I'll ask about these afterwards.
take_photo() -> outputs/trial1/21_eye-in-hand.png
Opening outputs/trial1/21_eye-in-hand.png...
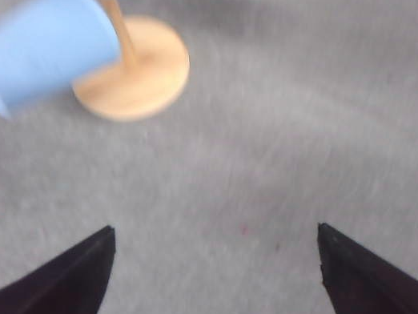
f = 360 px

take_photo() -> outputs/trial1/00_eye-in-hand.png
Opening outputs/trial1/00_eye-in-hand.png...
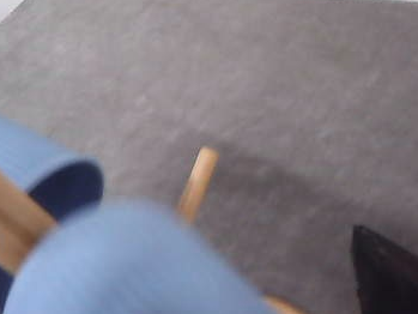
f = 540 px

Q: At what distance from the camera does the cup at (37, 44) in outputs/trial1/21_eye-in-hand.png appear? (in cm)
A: Estimated at 27.9 centimetres.
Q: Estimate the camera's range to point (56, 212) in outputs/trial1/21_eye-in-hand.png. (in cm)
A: The camera is 39.4 centimetres from point (56, 212) in outputs/trial1/21_eye-in-hand.png.
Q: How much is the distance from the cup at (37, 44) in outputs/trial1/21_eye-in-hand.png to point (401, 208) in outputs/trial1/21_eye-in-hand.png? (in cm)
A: I get 37.0 centimetres.
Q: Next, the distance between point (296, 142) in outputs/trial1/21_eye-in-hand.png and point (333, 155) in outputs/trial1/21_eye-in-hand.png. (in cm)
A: They're about 4.2 centimetres apart.
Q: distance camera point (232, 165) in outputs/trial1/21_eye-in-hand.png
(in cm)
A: 40.3 centimetres from the camera.
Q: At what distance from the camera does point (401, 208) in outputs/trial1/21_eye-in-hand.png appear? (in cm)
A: 37.4 centimetres or so.
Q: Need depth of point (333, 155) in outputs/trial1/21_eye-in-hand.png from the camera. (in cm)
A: Looks like 40.2 centimetres.
